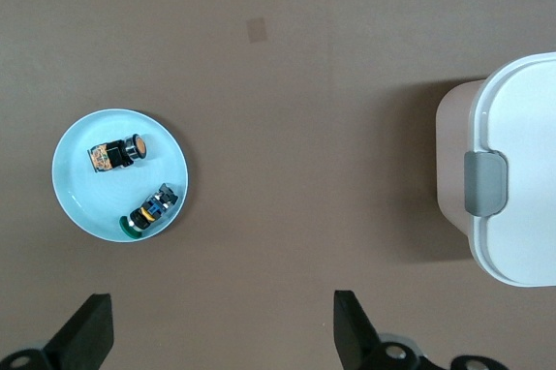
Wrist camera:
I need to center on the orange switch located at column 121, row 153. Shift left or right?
left
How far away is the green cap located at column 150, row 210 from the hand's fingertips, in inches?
13.9
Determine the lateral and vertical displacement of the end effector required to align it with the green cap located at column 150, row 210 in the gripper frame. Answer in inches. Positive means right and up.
-4.7, -1.5
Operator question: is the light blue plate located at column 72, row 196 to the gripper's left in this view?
Yep
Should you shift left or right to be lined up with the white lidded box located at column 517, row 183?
right
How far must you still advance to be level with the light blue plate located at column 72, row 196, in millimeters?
364
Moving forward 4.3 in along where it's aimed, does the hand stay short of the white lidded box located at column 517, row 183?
Yep
